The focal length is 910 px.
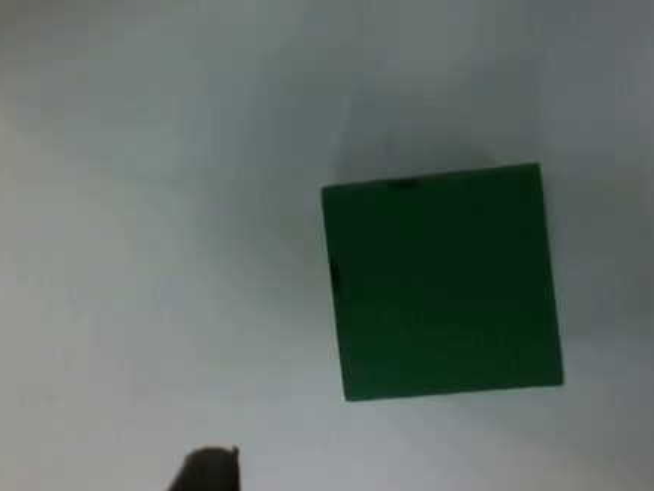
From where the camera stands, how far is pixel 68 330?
25.9 cm

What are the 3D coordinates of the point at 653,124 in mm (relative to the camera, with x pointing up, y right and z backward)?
(32, 86, -250)

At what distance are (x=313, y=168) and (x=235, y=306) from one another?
45mm

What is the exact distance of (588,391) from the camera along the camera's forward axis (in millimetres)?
252

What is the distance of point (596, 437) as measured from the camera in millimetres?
252

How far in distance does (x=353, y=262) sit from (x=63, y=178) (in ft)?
0.330

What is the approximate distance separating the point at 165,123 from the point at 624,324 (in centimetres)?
13.8

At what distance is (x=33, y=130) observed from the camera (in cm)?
25.9

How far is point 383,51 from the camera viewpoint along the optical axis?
0.254m

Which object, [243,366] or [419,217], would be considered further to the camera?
[243,366]

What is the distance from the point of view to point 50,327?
0.260m

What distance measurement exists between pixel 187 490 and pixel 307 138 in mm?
164

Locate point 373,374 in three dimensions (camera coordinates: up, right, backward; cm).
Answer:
(-2.9, 1.0, -20.5)

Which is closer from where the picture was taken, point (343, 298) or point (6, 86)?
point (343, 298)

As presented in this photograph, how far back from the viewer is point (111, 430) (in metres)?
0.259

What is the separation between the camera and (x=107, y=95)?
258 millimetres

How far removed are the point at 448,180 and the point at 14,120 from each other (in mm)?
130

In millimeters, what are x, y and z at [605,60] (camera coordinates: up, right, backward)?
(49, 74, -251)

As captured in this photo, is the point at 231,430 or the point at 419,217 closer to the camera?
the point at 419,217

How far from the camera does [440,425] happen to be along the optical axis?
254mm

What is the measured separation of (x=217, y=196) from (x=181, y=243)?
0.66 inches
